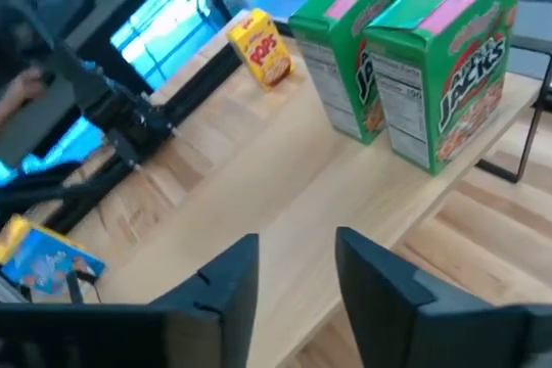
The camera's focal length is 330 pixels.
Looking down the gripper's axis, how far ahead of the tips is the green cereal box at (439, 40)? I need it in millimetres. 84 millimetres
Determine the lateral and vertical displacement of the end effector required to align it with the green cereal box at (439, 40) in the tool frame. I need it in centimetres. Right 7.7 centimetres, up 6.6 centimetres
